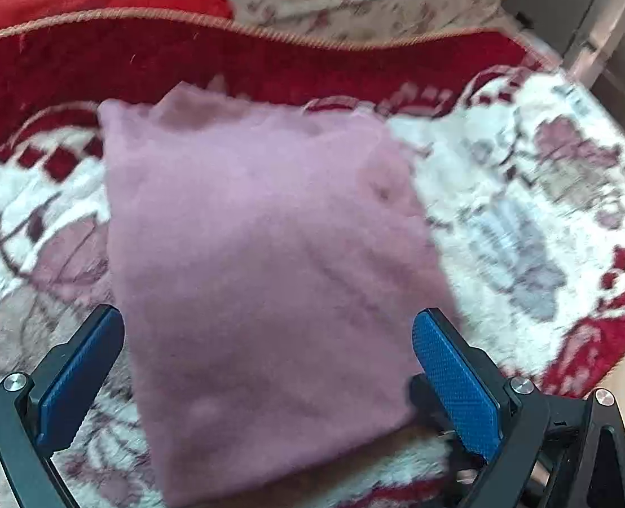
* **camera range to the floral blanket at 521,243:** 0.30 metres
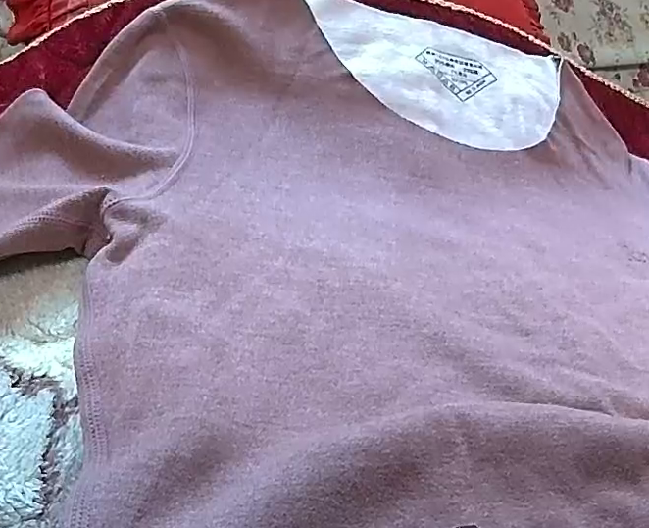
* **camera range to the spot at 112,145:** 0.26 metres
